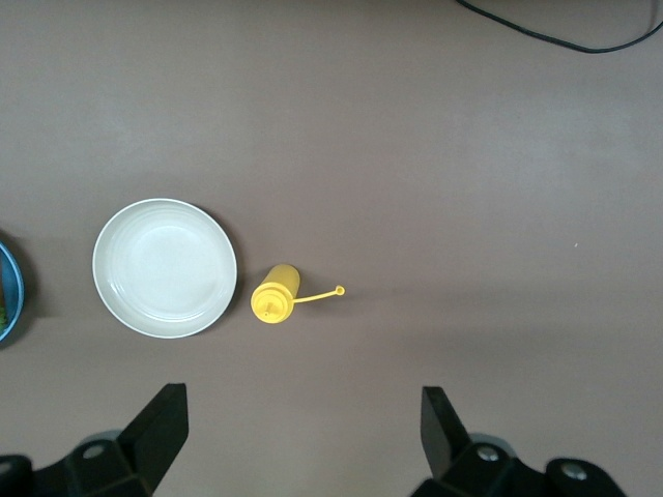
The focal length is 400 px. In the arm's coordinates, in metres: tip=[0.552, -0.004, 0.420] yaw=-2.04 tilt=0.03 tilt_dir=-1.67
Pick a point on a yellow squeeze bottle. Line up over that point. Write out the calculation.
Yellow squeeze bottle: pixel (275, 299)
Where the gripper would land: (316, 260)
Error right in the image ~ -0.045 m
Error up in the image ~ -0.023 m
Image right, in the arm's axes = (cos(yaw), sin(yaw)) = (cos(-2.04), sin(-2.04)) = (-0.452, -0.892)
Image up, in the arm's axes = (-sin(yaw), cos(yaw)) = (0.892, -0.452)
Move = error right * image right + error up * image up = -0.045 * (-0.452, -0.892) + (-0.023) * (0.892, -0.452) = (0.000, 0.051) m
Target = tip + move = (0.552, -0.004) + (0.000, 0.051) = (0.552, 0.047) m
Distance to move = sqrt(0.000**2 + 0.051**2) = 0.051 m
Already lined up (within 0.02 m)? 0.051 >= 0.02, so no
